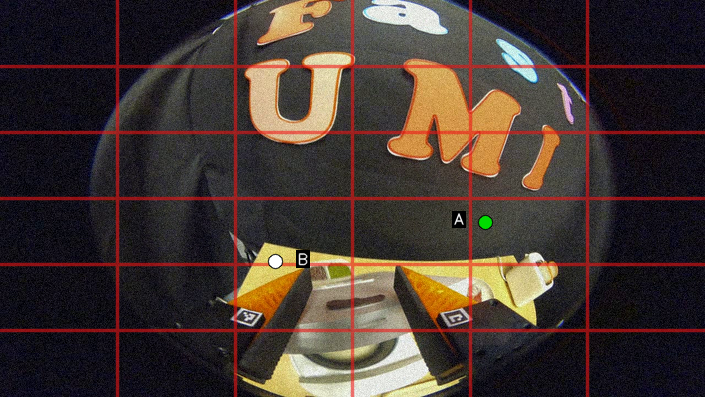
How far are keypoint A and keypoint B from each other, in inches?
30.3
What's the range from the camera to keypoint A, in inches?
20.2
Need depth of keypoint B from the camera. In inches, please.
20.7
